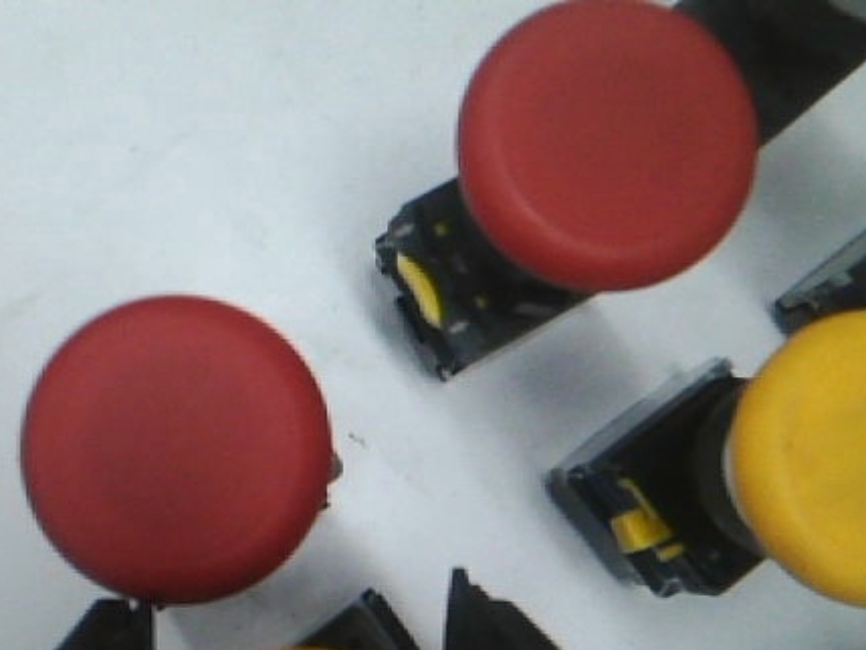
1. If this photo were turned upside down, would the yellow button seen at x=834, y=439 show up to the right or left of the red button seen at x=176, y=439?
(A) left
(B) right
A
2. If the image were rotated 180 degrees, which side of the red button seen at x=176, y=439 would the yellow button seen at x=834, y=439 be on, right or left?
(A) left
(B) right
A
